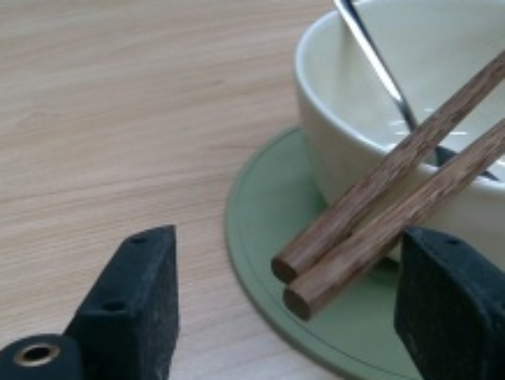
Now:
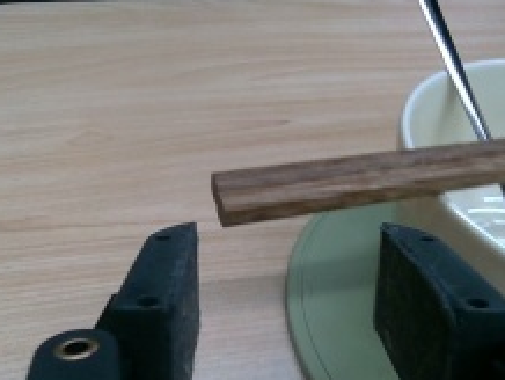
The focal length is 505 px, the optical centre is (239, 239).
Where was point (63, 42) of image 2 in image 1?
[3, 34]
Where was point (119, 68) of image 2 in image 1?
[59, 51]
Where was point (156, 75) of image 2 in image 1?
[95, 54]
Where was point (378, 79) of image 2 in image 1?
hidden
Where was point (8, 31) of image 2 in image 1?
out of view
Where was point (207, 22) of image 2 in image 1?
out of view
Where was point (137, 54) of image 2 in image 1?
[76, 36]
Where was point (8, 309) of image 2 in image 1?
out of view
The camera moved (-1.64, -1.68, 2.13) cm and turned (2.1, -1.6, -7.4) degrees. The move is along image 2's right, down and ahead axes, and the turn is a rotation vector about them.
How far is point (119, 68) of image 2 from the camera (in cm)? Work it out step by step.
Match in image 1: (59, 51)
Lens distortion: small
Corrected for the turn = (59, 51) rotated by (-2.1, 1.6, 7.4) degrees = (101, 53)
Parallax in x = 101 − 119 = -18 px
Pixels from centre = 101 − 239 = -138 px
Depth = (focal length × move right − pixels from centre × move ahead) / parallax = (505 × (-1.64) − (-138) × 2.13) / (-18) = (-828.2 − (-293.94)) / (-18) = -534.26 / (-18) = 29.7 cm
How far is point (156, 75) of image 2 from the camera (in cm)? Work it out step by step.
Match in image 1: (95, 54)
Lens distortion: small
Corrected for the turn = (95, 54) rotated by (-2.1, 1.6, 7.4) degrees = (135, 60)
Parallax in x = 135 − 156 = -21 px
Pixels from centre = 135 − 239 = -104 px
Depth = (focal length × move right − pixels from centre × move ahead) / parallax = (505 × (-1.64) − (-104) × 2.13) / (-21) = (-828.2 − (-221.52)) / (-21) = -606.68 / (-21) = 28.9 cm
